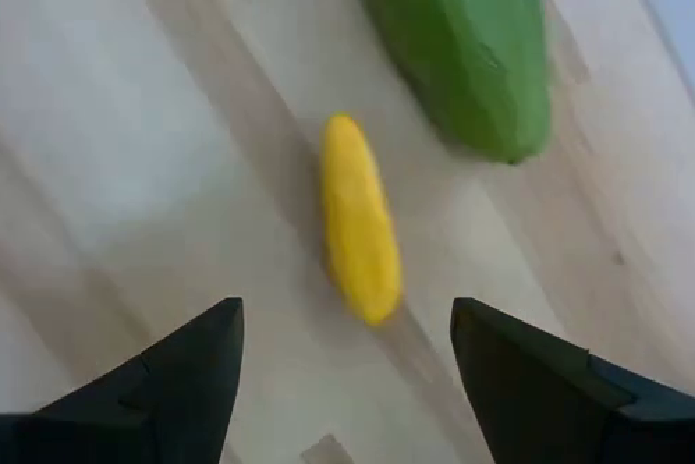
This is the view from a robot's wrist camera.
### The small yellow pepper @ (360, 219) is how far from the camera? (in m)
0.132

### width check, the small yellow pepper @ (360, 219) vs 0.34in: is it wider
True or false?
true

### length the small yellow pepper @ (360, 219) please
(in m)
0.064

